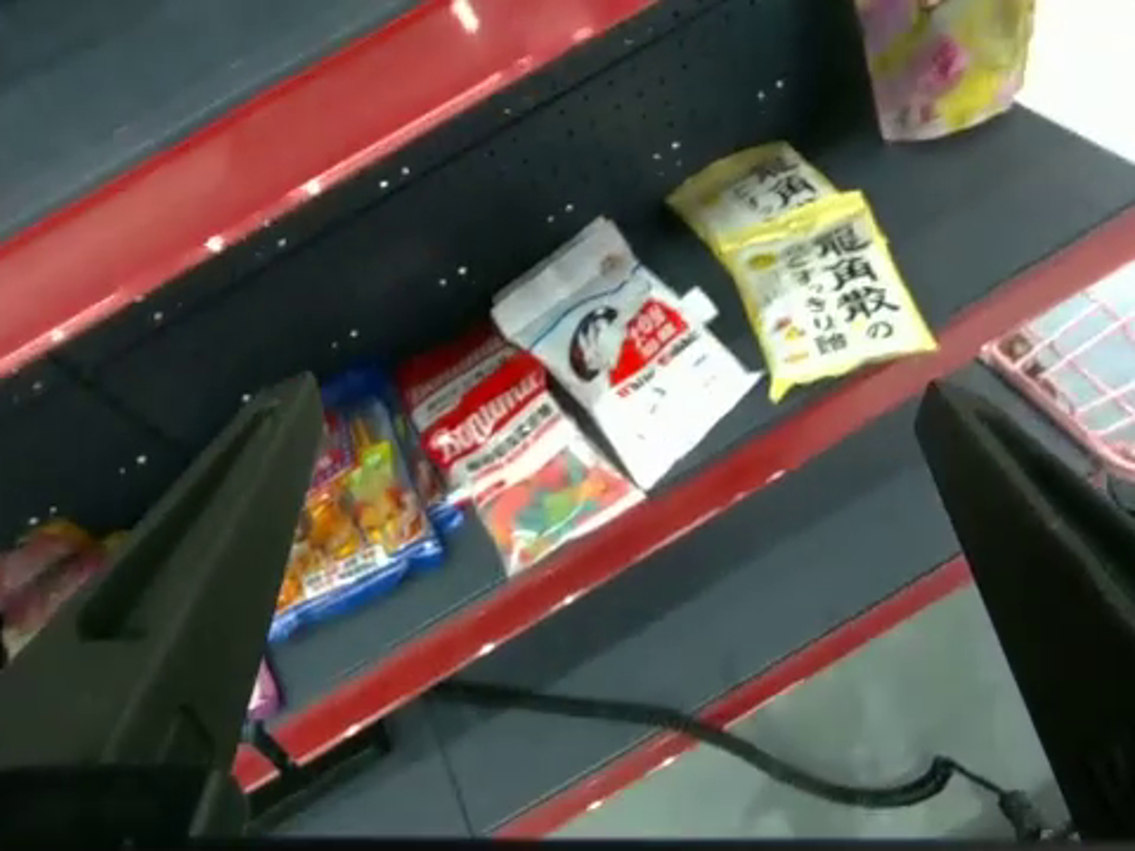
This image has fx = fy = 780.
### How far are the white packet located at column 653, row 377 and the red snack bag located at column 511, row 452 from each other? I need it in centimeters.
13.5 cm

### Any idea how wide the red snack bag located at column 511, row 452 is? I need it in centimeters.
11.3 cm

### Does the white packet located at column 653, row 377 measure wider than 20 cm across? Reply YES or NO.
NO

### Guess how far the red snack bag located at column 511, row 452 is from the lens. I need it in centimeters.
65.4 cm

